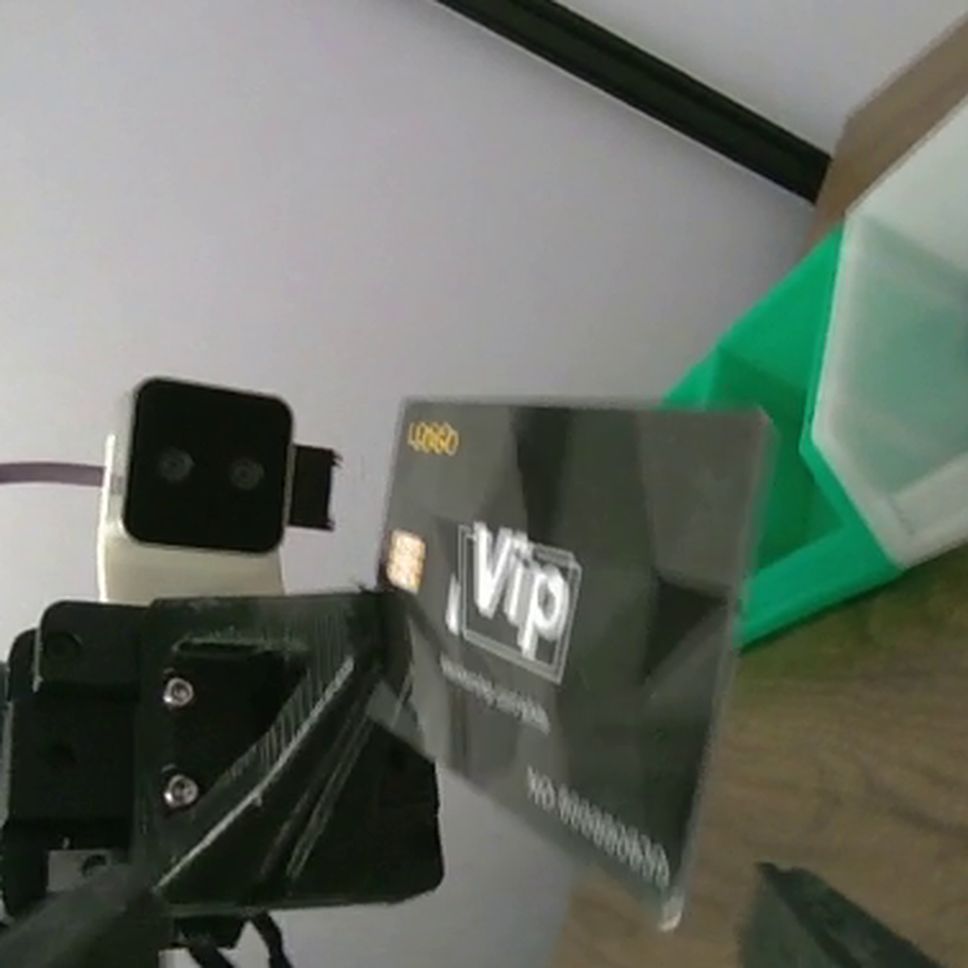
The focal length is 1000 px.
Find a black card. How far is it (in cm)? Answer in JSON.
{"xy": [567, 544], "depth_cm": 12.4}
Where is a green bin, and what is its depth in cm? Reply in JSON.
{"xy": [818, 556], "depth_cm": 45.7}
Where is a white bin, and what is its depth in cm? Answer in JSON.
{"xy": [966, 413], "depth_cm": 45.3}
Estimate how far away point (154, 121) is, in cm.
71.6
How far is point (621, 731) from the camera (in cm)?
11.1
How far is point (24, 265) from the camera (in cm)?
68.6
